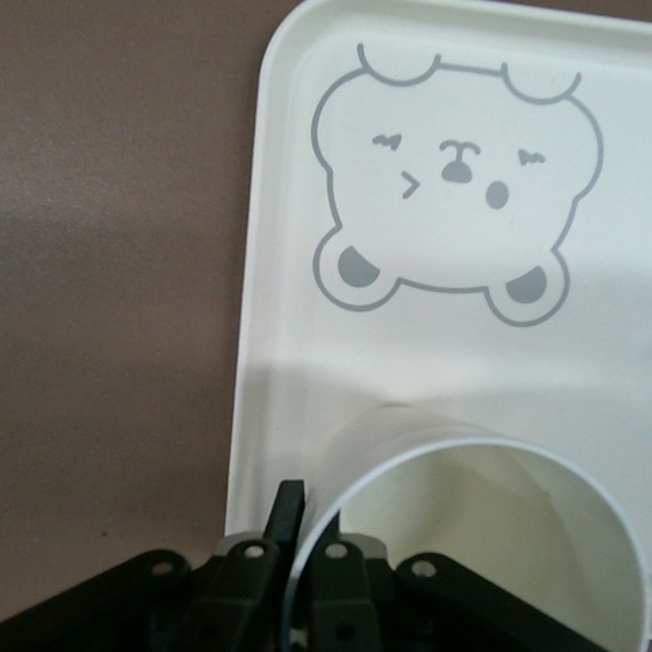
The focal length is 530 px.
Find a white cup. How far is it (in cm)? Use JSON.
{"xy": [420, 481], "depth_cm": 19.5}
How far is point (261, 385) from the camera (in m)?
0.192
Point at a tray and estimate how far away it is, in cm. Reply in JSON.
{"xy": [510, 220], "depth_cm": 18.8}
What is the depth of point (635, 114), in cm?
18.5
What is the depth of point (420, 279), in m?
0.190
